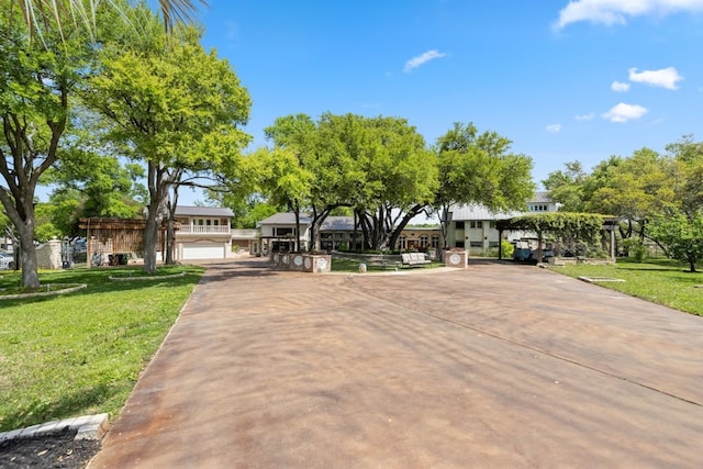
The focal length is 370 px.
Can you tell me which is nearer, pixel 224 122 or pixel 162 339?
pixel 162 339

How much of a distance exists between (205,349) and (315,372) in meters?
2.19

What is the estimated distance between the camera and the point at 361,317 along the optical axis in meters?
8.42

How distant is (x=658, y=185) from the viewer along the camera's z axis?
31.8 metres

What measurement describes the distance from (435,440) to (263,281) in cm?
1285

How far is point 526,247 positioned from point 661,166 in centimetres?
1630

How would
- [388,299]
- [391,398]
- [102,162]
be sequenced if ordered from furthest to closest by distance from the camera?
1. [102,162]
2. [388,299]
3. [391,398]

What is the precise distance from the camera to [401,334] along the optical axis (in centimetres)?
701

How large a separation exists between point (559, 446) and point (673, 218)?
26063 mm

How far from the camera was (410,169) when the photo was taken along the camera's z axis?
20.3 meters

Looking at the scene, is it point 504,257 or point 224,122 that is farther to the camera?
point 504,257

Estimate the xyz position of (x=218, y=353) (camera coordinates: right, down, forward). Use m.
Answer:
(-2.12, 1.88, 5.95)

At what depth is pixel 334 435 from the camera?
3490mm

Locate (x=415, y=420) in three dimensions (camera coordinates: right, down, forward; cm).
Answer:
(64, 186, 376)

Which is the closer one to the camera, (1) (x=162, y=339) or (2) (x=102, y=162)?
(1) (x=162, y=339)

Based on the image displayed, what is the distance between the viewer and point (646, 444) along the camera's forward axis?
3389 millimetres

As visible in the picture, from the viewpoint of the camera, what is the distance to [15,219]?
1302 centimetres

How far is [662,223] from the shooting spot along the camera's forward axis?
21.5 meters

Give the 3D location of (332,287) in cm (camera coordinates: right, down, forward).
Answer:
(-70, 192, 1366)

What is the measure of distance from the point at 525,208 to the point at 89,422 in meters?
28.0

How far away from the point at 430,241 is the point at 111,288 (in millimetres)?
39709

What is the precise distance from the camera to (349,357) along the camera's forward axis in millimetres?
5672

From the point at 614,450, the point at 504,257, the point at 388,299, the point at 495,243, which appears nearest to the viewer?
the point at 614,450
